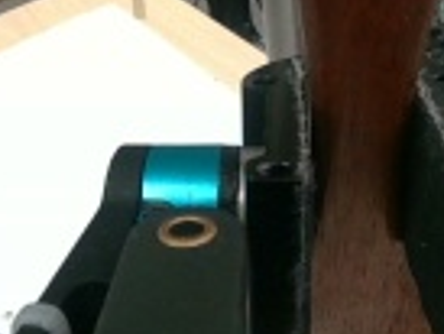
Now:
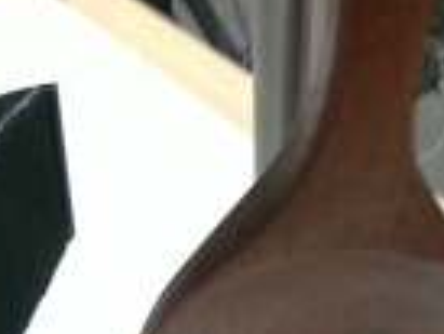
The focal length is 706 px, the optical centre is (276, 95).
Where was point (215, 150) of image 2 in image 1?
hidden
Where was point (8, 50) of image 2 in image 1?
[90, 69]
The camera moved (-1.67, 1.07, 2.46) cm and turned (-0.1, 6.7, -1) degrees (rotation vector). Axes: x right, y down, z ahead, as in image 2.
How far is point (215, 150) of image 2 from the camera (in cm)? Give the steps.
Match in image 1: hidden, so can't triangulate
Depth by eye ≈ 51.1 cm
